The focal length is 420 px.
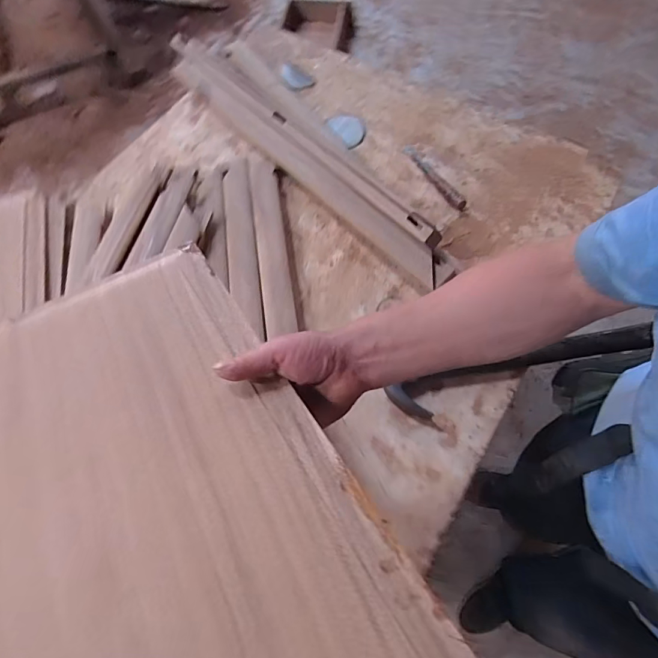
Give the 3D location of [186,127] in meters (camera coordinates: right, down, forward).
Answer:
(-0.281, -0.400, 0.876)

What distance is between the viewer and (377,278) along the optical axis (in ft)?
2.246

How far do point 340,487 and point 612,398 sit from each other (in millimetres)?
422

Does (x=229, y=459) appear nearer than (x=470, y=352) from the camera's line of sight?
Yes

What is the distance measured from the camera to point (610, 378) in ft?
1.748

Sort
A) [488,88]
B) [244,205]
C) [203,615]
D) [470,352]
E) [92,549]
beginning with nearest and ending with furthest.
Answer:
[203,615] < [92,549] < [470,352] < [244,205] < [488,88]

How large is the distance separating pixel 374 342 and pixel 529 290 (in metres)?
0.145

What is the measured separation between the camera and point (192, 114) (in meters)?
0.863

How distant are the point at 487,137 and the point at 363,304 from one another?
41.6 centimetres

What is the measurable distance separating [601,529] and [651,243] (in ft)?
1.157

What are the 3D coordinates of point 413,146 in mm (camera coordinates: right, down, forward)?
(162, -346, 799)

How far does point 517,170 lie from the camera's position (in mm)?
748

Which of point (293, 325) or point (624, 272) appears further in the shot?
point (293, 325)

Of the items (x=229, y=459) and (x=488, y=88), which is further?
(x=488, y=88)

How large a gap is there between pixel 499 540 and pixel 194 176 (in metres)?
1.140

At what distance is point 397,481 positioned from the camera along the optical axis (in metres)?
0.549

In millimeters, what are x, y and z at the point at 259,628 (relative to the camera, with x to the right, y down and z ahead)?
(-40, 178, 252)

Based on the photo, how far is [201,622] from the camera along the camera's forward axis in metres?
0.257

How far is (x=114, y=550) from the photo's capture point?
286 mm

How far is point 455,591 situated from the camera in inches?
42.45

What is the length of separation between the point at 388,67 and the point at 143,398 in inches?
76.48

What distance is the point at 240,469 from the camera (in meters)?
0.310

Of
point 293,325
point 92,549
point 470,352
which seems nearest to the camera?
point 92,549
